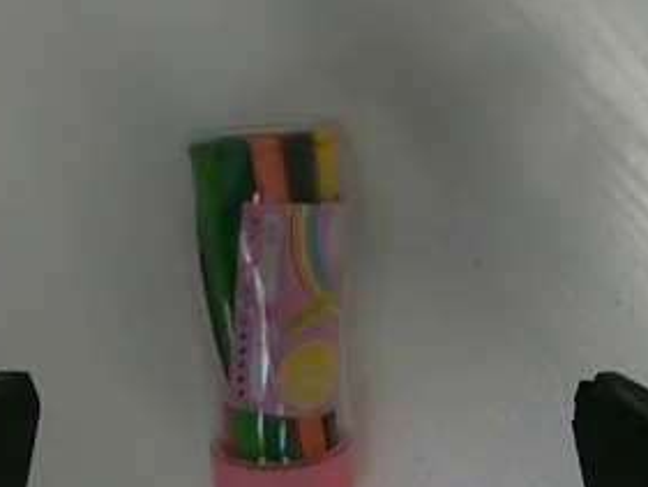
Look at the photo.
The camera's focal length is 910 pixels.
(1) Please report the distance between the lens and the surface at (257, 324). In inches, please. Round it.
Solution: 9 inches.
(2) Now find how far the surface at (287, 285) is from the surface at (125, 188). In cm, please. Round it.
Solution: 8 centimeters.
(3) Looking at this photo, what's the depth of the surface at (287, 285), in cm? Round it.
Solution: 24 centimeters.
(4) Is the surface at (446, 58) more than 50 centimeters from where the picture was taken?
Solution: No.
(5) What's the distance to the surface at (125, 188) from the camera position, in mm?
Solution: 287 millimeters.
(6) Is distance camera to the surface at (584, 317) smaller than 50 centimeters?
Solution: Yes.
